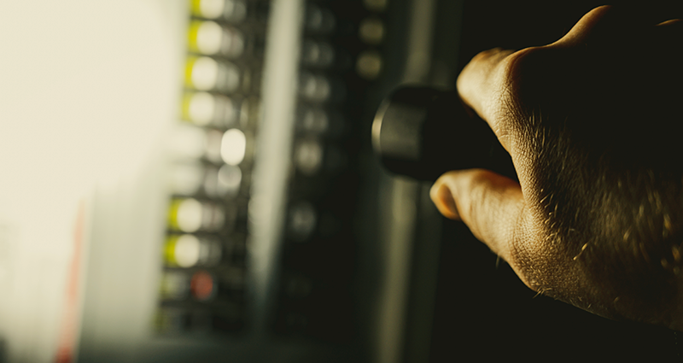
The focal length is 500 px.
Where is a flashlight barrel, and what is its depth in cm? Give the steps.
Pixel: (434, 136)
Edge pixels: (374, 120), (509, 156)
Apparent size = √((509 − 374)² + (156 − 120)²) = 140 px
Actual size ≈ 5.3 cm
Distance from the camera = focal length × actual size / apparent size = 500 × 5.3 / 140 = 18.9 cm
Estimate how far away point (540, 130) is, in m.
0.142
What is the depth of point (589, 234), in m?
0.141
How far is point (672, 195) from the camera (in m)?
0.128
